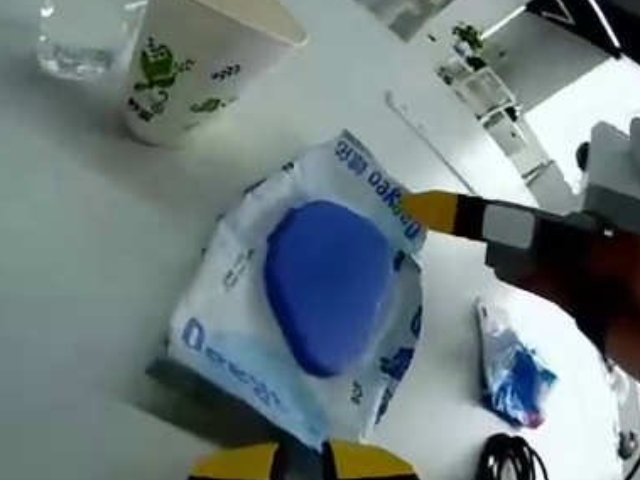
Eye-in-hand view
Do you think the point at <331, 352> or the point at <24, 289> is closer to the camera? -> The point at <24, 289> is closer.
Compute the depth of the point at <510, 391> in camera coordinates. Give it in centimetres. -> Roughly 28.1 centimetres.
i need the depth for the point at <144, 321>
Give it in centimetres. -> Maybe 11.9 centimetres.
